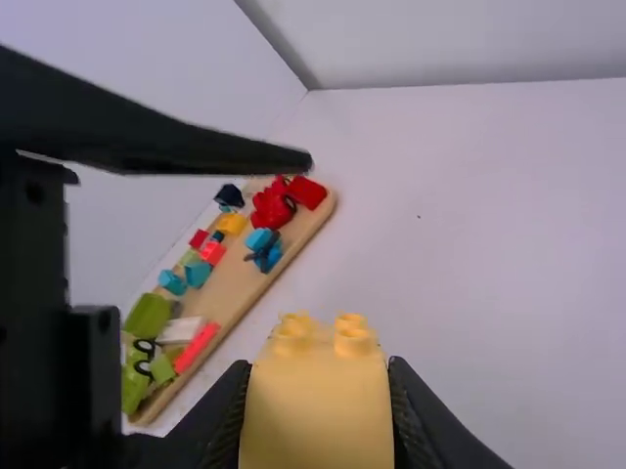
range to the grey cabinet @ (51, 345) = Can't see any grey cabinet
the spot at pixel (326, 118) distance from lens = 26 in
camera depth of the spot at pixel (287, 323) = 4 in
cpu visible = False
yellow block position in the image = (318, 421)
